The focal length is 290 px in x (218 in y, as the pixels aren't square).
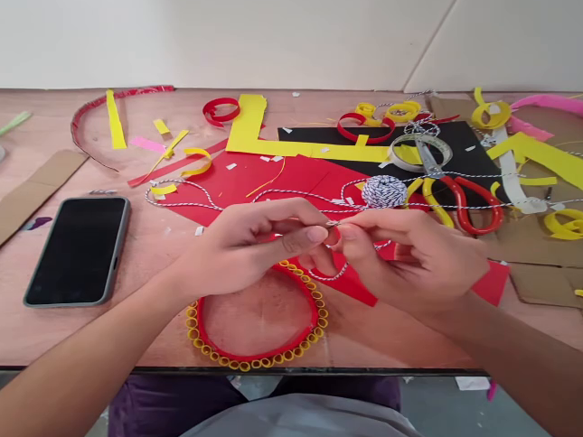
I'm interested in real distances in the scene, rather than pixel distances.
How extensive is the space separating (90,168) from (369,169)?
39.8cm

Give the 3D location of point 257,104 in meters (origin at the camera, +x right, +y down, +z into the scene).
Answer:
(-0.060, -0.261, 0.485)

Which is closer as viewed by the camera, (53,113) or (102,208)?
(102,208)

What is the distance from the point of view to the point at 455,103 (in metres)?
0.55

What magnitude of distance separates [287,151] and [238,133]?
0.293ft

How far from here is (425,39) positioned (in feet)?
1.50

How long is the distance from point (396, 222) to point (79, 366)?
24.8 centimetres

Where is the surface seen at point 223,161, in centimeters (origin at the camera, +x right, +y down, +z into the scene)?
(-10.0, -11.1, 40.4)

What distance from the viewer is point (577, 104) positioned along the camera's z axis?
54.6 centimetres

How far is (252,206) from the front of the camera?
7.57 inches

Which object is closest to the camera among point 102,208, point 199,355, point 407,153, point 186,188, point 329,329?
point 199,355

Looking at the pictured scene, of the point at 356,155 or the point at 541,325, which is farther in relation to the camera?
the point at 356,155

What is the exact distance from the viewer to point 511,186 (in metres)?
0.40

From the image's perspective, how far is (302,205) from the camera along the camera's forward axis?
0.20 m

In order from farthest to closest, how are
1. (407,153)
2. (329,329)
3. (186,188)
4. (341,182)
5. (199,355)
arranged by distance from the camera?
(407,153) > (341,182) > (186,188) > (329,329) > (199,355)

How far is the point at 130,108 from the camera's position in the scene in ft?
1.50

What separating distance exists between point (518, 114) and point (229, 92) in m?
0.52

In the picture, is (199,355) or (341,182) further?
(341,182)

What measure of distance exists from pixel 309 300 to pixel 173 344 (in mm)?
143

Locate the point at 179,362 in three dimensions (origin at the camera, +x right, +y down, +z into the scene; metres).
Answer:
(-0.103, 0.176, 0.254)

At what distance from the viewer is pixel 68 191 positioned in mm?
344

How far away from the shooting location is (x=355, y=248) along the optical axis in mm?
192

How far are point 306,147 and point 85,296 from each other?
14.89 inches
